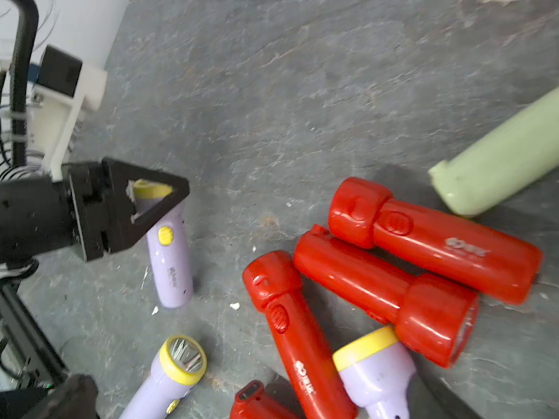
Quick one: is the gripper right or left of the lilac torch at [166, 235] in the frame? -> right
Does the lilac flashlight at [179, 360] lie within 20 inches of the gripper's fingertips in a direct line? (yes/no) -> yes
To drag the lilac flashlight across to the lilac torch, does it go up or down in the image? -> up
